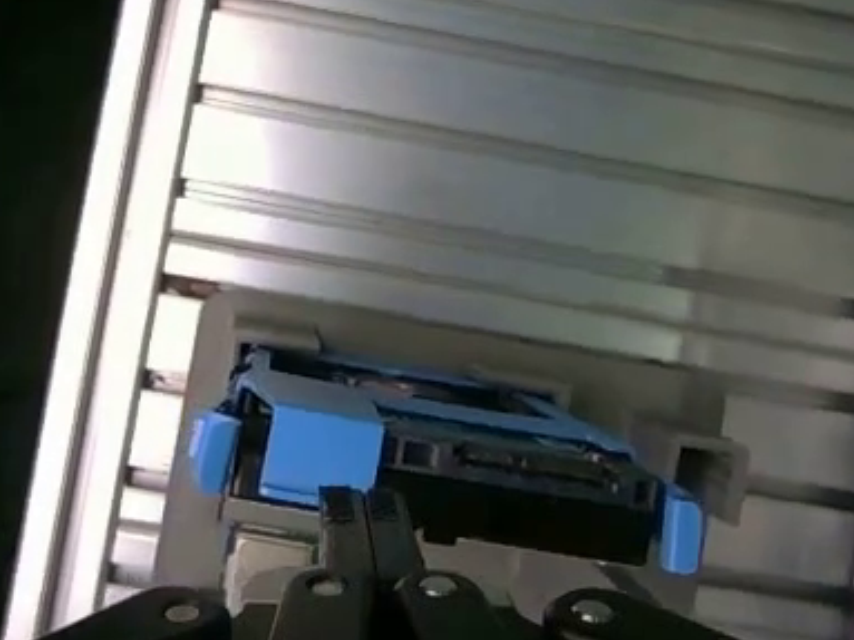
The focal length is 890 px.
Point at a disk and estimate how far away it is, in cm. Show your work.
Pixel: (484, 478)
Edges: (202, 412), (702, 508)
Span in the image = √((702 − 202)² + (508 − 412)²) = 509 px
Physical span ≈ 11.5 cm
Depth = focal length × physical span ÷ span in the image = 890 × 11.5 ÷ 509 = 20.1 cm
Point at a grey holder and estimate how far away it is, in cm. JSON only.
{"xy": [707, 469], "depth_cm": 33.1}
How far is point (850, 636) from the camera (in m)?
0.362
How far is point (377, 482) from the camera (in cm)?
20.7
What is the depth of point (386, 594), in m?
0.118
